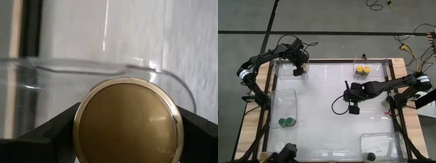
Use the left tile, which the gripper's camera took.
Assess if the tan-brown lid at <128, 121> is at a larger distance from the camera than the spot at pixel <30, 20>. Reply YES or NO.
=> NO
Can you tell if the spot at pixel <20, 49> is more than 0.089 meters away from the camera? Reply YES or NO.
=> YES
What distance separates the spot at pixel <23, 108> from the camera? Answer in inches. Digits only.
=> 7.8
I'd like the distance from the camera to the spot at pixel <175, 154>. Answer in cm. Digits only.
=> 7.4
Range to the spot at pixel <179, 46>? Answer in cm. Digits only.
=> 20.5
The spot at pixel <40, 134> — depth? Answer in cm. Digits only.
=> 6.1
